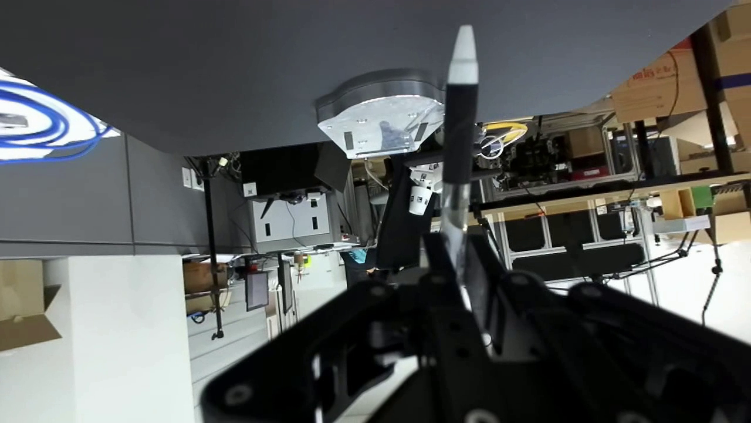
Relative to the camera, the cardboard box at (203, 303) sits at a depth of 293.4 cm.
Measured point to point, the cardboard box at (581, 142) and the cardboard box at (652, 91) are 217.0 cm apart.
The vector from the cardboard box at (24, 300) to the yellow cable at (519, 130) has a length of 202.6 cm.
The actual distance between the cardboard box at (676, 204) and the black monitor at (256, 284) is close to 295.6 cm.
